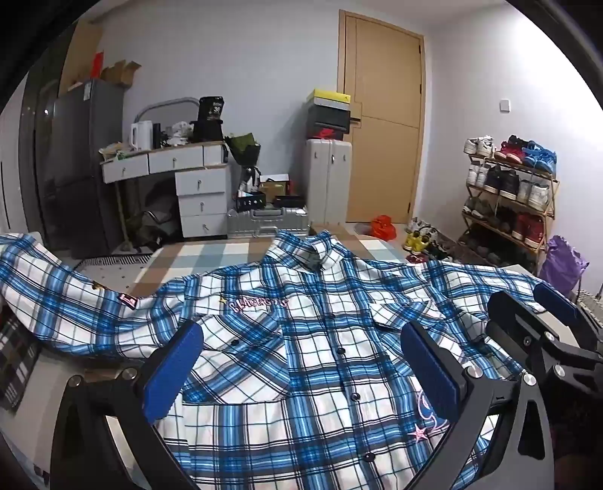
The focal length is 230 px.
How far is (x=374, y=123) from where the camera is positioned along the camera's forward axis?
5.276 feet

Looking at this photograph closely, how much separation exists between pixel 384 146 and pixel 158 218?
5.857 feet

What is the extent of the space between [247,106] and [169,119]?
0.594 m

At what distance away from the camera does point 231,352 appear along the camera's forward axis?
23.0 cm

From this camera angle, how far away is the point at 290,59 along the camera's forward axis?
49.55 inches

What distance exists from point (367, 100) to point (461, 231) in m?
1.276

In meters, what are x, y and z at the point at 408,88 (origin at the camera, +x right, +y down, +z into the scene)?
(0.951, -1.454, 1.459)

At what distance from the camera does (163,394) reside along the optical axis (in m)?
0.061

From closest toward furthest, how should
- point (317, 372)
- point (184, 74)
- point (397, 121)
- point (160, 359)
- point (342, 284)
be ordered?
point (160, 359), point (317, 372), point (342, 284), point (184, 74), point (397, 121)

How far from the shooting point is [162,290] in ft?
0.903

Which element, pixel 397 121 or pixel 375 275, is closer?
pixel 375 275

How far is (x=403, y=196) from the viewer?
1.969 metres

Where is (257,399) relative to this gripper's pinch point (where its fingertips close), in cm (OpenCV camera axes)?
(-3.7, 9.6, 4.9)

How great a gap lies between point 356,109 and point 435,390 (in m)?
1.942

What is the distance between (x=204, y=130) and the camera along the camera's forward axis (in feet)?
3.468

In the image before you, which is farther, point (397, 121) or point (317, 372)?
point (397, 121)

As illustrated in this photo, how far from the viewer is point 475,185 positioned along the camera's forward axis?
3.568 feet

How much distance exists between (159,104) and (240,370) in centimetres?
186.9

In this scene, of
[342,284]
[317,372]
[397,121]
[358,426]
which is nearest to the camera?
[358,426]

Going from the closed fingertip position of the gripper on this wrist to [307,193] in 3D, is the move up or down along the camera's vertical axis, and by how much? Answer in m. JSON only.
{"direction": "up", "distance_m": 0.427}

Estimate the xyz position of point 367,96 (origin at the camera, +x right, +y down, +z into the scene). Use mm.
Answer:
(552, -1277, 1485)

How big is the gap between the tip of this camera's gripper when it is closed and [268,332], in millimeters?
143

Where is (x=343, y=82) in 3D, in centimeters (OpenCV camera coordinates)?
(34.9, -133.7, 141.0)

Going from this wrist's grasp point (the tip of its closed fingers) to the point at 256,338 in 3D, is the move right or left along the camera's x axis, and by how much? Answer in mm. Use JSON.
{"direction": "left", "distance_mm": 48}

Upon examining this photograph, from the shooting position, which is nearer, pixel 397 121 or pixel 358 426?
pixel 358 426

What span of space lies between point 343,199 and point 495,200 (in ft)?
3.478

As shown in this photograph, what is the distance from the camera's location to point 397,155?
176.7 cm
